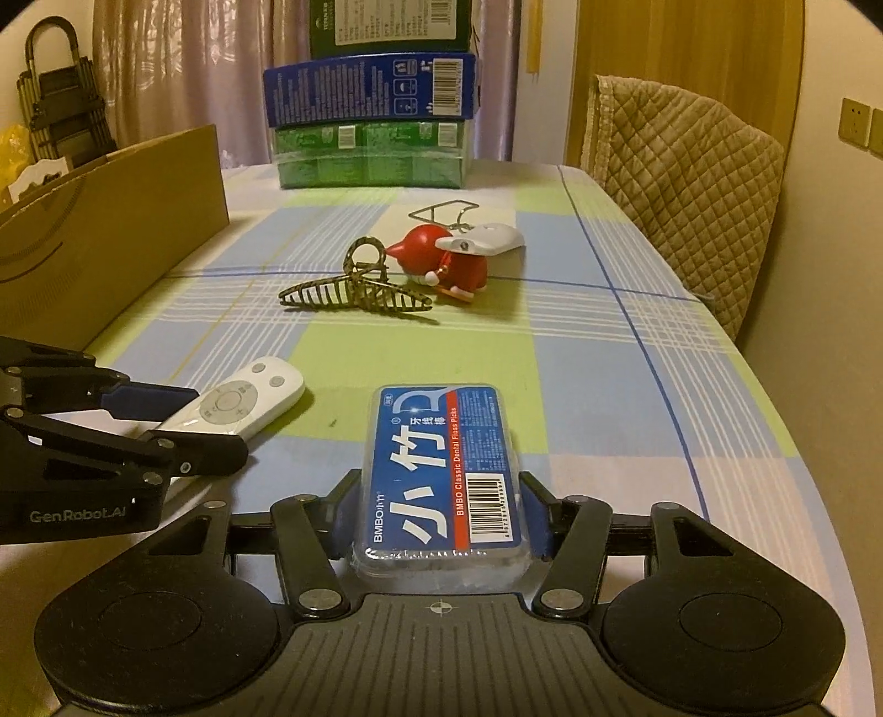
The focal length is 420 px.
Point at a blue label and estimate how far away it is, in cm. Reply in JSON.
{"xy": [440, 491], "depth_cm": 12.1}
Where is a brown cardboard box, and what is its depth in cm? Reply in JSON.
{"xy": [130, 205], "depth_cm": 26.5}
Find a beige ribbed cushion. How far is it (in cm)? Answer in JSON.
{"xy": [694, 175], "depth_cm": 56.4}
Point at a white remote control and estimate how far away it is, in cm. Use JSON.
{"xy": [265, 386], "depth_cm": 20.2}
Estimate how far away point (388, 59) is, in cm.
38.9
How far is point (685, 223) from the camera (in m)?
0.62
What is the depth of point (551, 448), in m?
0.19
